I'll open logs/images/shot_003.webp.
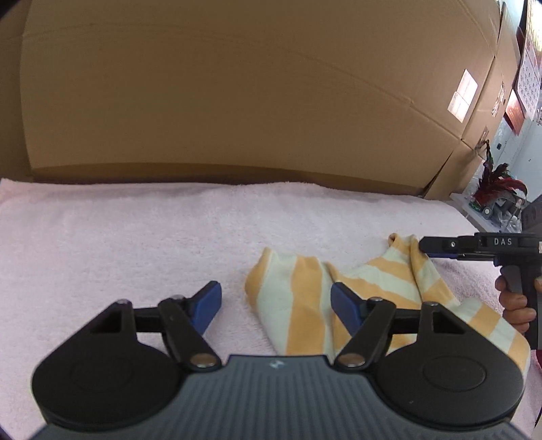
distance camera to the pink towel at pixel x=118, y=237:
16.8 cm
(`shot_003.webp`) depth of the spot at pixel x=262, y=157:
27.5 cm
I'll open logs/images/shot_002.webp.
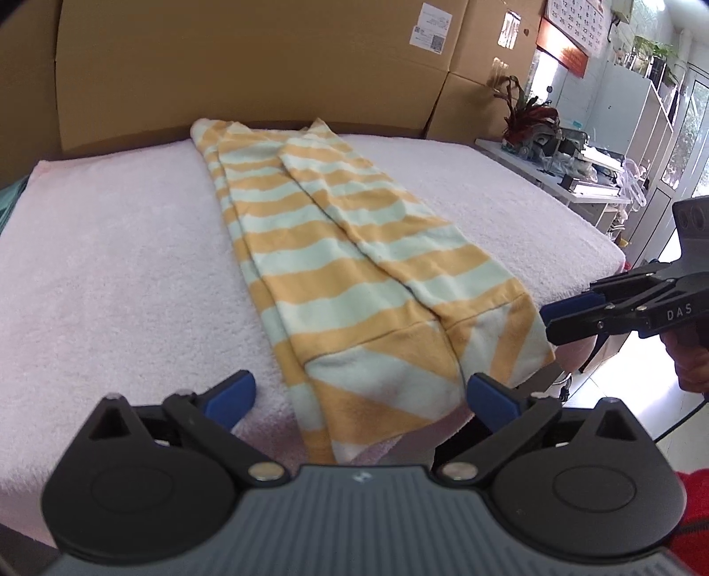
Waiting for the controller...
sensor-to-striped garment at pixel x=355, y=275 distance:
20.3 cm
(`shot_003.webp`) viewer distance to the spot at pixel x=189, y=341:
6.5 cm
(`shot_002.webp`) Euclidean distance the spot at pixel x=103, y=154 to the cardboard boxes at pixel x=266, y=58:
27.4 cm
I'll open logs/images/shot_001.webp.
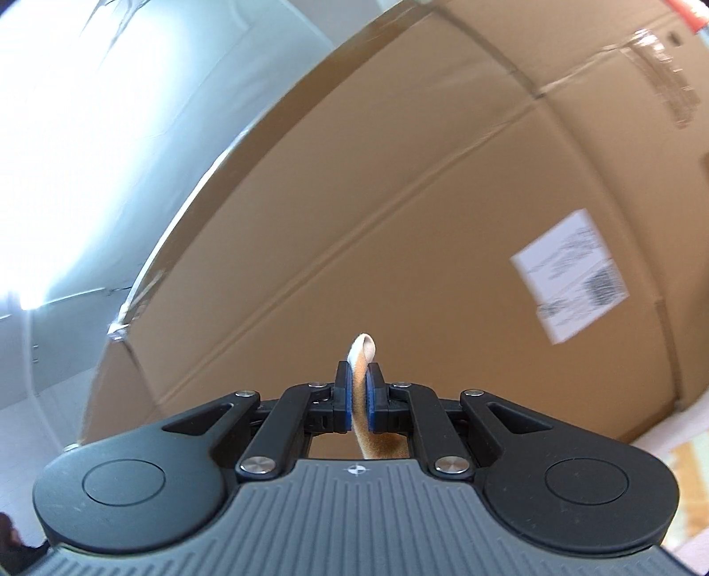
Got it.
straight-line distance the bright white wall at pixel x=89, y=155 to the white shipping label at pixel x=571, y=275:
137.1 cm
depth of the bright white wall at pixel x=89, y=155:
82.6 cm
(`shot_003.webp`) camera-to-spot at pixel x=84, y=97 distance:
14.6 cm
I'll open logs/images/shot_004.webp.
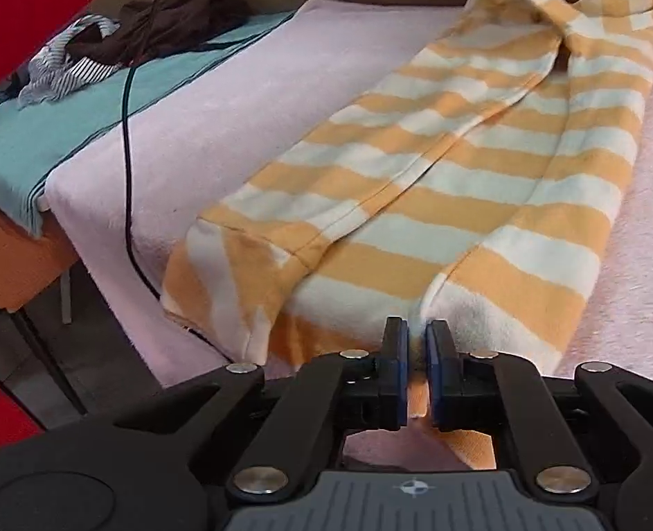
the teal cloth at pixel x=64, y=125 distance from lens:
57.2 cm
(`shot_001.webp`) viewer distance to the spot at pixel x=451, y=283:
27.2 cm
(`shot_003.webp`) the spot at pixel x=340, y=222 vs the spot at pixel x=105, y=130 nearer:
The spot at pixel x=105, y=130
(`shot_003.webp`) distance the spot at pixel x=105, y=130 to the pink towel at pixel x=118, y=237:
10.1 cm
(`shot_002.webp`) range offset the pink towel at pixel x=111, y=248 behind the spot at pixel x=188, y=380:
5.5 cm
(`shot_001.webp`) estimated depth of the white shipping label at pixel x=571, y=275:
23.4 cm
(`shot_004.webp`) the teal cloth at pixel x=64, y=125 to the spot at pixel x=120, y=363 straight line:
67.9 cm
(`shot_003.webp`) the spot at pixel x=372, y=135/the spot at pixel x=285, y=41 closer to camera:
The spot at pixel x=285, y=41
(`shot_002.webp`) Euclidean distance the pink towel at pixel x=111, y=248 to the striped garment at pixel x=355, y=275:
18.9 cm
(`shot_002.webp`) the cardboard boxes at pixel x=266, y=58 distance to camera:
36.7 cm
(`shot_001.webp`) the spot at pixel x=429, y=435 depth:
6.0 cm
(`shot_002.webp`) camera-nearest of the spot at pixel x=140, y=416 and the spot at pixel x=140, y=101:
The spot at pixel x=140, y=416
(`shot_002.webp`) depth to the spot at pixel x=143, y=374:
13.4 cm
